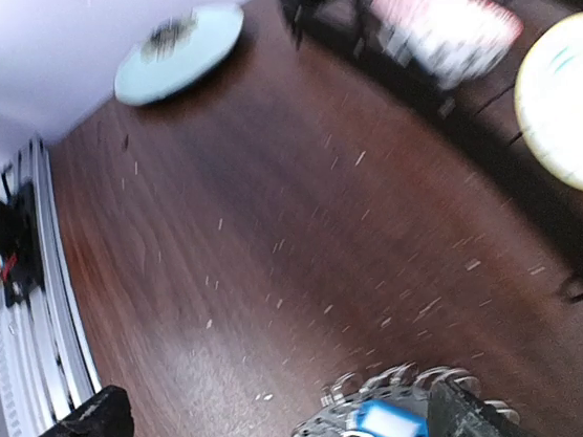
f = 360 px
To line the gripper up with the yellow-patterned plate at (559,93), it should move 0.209 metres right and 0.095 metres up.
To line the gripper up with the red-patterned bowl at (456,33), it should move 0.125 metres right and 0.126 metres up.
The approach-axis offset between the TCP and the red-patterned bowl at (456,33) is 0.174 metres.
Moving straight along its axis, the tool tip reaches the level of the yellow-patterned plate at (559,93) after 0.151 metres.
